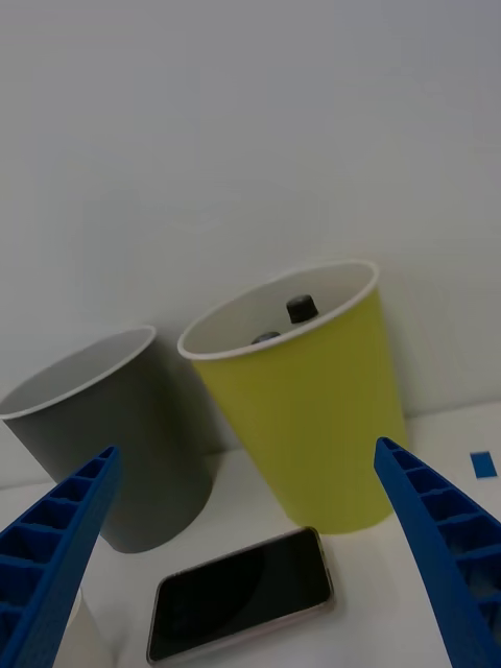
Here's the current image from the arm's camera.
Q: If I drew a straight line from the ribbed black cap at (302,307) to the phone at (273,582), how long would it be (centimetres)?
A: 27 cm.
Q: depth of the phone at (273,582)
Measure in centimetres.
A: 34 cm.
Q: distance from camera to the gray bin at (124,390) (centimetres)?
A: 43 cm.
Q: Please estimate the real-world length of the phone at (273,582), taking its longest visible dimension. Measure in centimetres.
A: 16 cm.
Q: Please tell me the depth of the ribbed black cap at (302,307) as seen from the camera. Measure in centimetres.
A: 46 cm.
